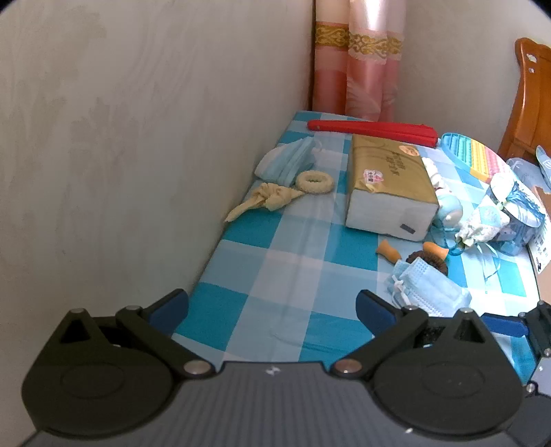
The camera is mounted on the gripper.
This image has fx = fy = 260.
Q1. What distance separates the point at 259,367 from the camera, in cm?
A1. 5.8 cm.

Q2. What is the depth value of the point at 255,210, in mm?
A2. 305 mm.

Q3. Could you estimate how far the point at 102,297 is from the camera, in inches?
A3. 4.7 in.

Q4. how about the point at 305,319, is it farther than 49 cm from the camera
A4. No.

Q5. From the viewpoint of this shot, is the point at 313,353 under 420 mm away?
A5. Yes.

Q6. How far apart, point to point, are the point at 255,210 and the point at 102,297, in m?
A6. 0.209 m.

